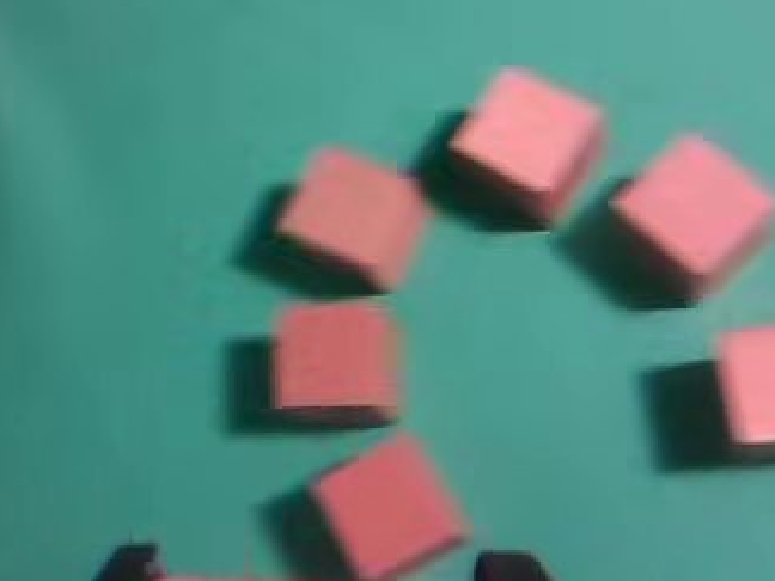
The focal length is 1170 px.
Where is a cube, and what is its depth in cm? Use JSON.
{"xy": [694, 206], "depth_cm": 32.7}
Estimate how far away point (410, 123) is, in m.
0.388
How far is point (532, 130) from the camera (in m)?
0.341
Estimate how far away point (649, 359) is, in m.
0.345
